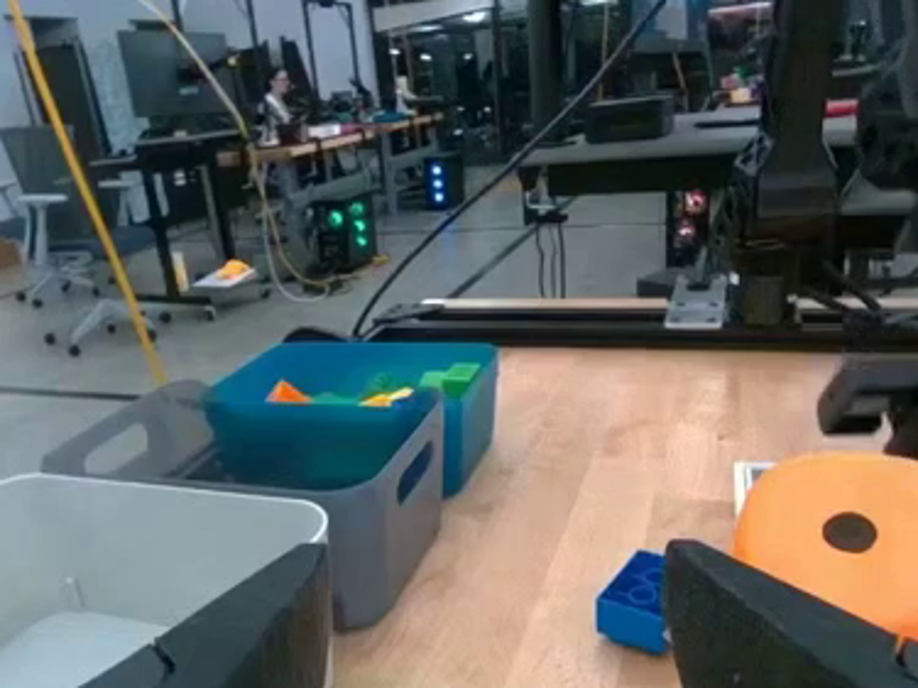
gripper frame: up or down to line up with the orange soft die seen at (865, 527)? down
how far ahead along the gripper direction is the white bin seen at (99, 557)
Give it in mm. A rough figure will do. 262
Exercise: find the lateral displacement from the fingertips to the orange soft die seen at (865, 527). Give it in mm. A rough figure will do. right by 143
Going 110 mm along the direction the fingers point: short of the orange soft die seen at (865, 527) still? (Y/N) Y
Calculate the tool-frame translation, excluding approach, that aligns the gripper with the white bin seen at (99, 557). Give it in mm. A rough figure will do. left by 175, then down by 145
